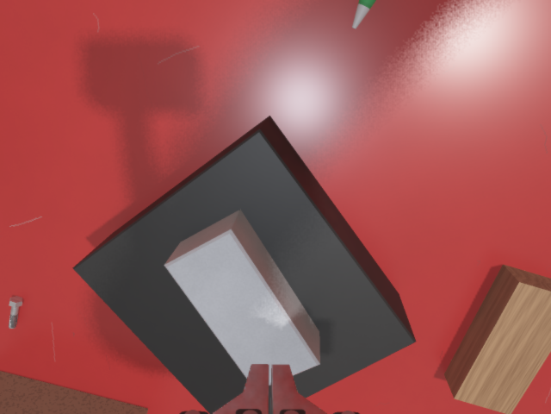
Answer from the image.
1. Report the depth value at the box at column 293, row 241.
170 millimeters
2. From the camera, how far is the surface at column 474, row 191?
198 millimeters
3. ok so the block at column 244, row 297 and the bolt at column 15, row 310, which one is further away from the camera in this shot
the bolt
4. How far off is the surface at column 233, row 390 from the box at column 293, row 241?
82 millimeters
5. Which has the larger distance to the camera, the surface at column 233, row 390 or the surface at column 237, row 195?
the surface at column 233, row 390
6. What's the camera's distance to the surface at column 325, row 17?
178 millimeters
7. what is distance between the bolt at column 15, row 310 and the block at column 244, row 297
162 millimeters
